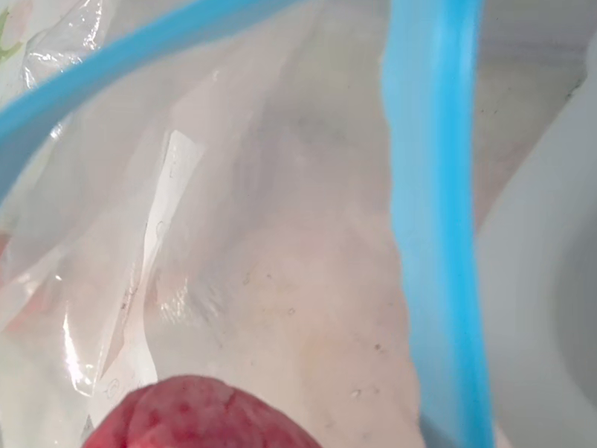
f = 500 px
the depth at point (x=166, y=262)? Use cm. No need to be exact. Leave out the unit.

27

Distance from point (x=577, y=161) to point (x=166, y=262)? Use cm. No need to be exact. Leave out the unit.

21

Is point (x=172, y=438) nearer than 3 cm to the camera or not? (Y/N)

N

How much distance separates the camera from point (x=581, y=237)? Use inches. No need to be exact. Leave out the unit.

4

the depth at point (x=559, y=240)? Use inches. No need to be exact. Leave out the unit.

4

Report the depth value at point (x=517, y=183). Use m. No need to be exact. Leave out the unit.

0.11

